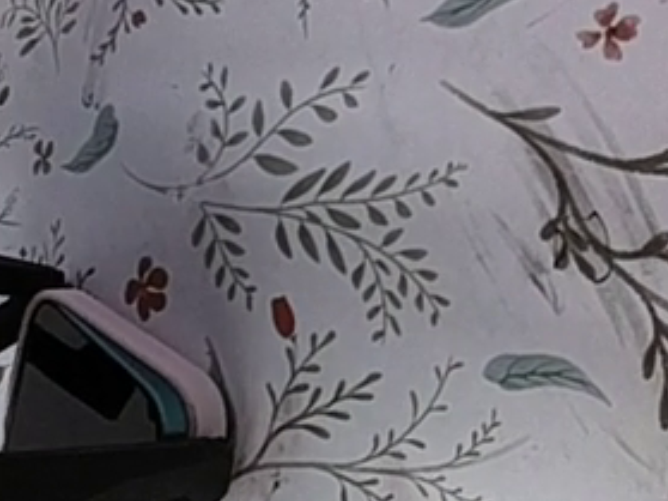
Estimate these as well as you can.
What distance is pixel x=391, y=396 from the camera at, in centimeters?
16
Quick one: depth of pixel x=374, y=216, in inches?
7
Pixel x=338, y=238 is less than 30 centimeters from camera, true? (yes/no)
yes
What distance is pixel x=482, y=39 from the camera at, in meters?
0.16
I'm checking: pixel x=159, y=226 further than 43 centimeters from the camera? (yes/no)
no
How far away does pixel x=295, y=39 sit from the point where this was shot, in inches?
7
